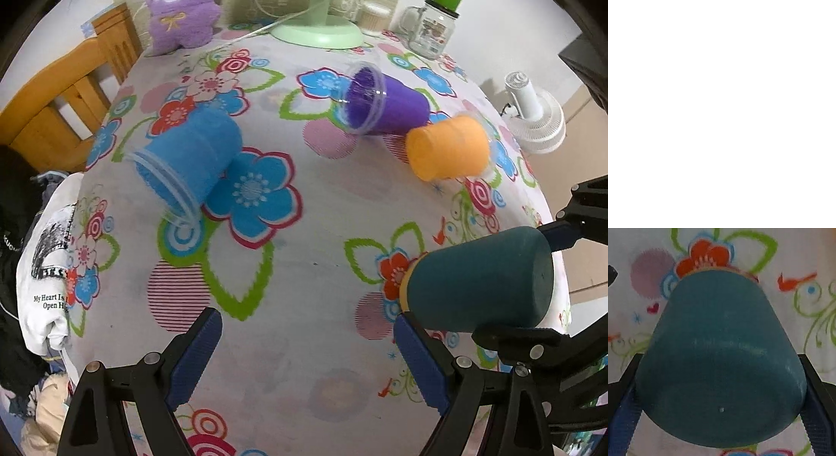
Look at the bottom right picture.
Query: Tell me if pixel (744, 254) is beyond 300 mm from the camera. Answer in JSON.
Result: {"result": false}
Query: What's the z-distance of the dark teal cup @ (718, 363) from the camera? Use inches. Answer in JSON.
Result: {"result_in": 3.4}
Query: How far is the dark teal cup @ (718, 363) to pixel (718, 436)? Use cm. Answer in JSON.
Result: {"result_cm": 3.1}
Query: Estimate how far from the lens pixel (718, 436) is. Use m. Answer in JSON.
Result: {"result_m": 0.095}
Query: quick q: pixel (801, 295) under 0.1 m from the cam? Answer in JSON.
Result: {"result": false}
